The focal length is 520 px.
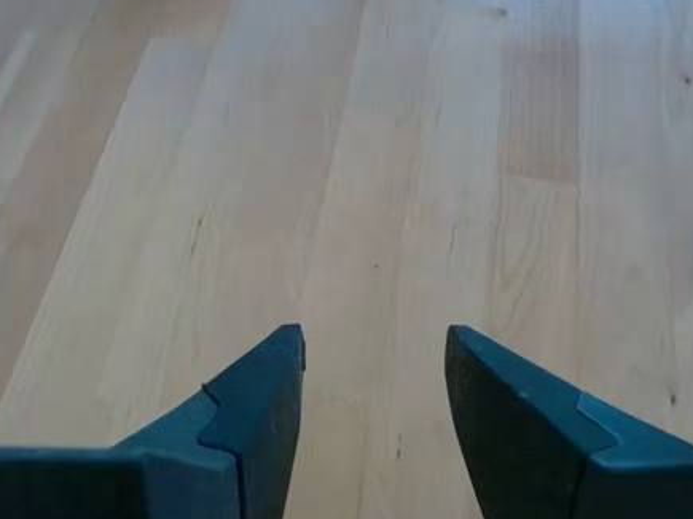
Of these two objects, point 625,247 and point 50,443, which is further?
point 625,247

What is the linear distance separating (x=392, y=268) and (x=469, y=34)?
7.05 inches

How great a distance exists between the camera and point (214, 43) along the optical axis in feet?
1.140

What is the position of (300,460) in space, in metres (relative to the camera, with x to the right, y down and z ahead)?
(-0.022, 0.096, 0.242)

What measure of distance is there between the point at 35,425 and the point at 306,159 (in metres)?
0.203

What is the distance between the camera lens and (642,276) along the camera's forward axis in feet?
0.920

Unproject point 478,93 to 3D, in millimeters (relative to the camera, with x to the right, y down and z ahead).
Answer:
(83, -105, 330)

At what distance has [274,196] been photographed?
29.9 cm

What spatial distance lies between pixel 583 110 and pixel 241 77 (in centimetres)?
21.7

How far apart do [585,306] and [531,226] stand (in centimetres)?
5.1

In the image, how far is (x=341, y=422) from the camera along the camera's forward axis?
0.819 feet

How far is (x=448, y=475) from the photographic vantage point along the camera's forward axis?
0.790ft

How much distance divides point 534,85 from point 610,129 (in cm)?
5.4

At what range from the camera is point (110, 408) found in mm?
251

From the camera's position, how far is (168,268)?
0.923 ft

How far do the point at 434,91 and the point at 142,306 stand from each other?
0.219 meters

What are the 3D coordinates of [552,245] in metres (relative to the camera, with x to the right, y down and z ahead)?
(0.112, -0.007, 0.288)

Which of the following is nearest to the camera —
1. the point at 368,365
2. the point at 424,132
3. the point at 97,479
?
the point at 97,479

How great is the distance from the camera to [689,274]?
281 millimetres

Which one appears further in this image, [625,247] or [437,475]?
[625,247]

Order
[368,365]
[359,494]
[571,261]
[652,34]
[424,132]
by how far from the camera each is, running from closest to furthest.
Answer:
1. [359,494]
2. [368,365]
3. [571,261]
4. [424,132]
5. [652,34]

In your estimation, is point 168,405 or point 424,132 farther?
point 424,132

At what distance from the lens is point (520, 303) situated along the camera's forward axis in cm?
27.4
